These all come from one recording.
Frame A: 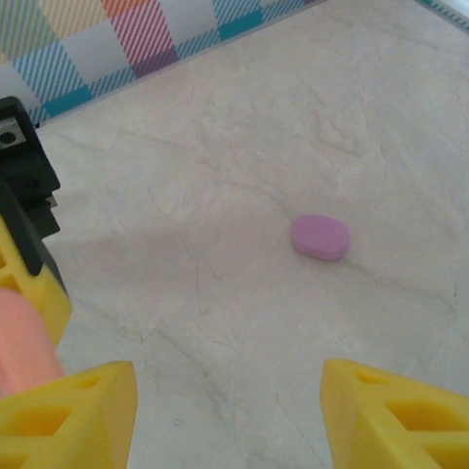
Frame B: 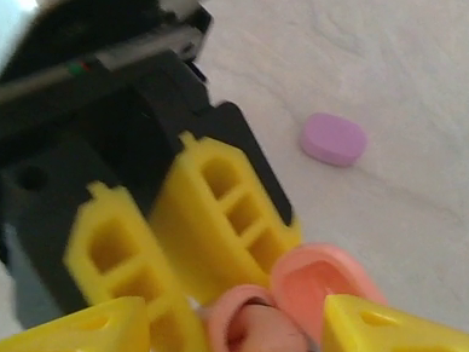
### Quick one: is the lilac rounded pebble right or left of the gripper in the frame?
Right.

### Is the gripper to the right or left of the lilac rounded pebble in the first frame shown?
Left.

